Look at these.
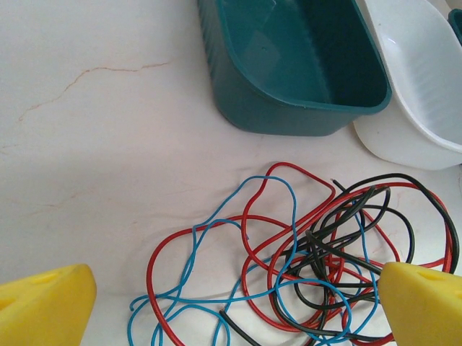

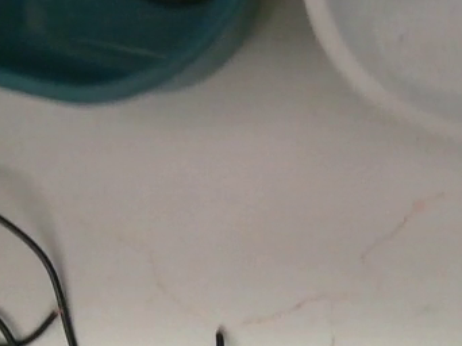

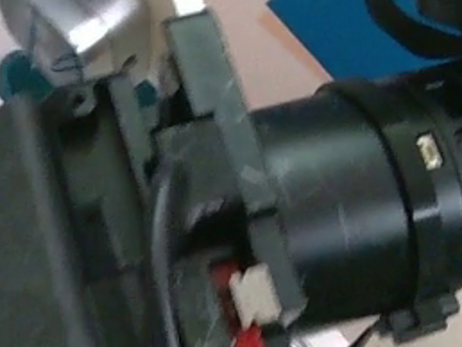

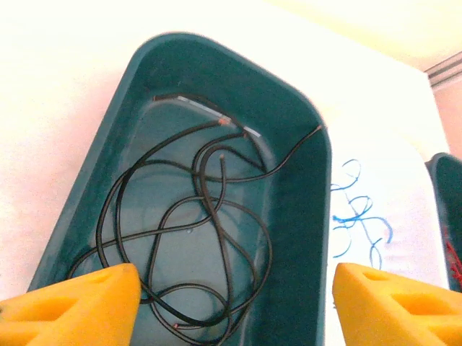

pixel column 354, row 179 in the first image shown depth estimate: 28.4 centimetres
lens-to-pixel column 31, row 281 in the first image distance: 7.8 centimetres
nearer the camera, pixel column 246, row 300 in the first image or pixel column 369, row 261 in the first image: Pixel column 246, row 300 in the first image
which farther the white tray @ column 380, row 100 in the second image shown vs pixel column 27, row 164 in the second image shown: Pixel column 27, row 164 in the second image shown
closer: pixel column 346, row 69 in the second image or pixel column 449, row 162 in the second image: Pixel column 346, row 69 in the second image
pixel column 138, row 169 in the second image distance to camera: 21.9 centimetres
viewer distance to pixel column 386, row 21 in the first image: 39.9 centimetres
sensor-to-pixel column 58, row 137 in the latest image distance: 19.4 centimetres
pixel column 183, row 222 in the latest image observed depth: 22.0 centimetres
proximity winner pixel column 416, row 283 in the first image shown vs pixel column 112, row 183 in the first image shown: Pixel column 416, row 283 in the first image shown
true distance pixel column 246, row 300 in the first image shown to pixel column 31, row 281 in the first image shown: 14.9 centimetres
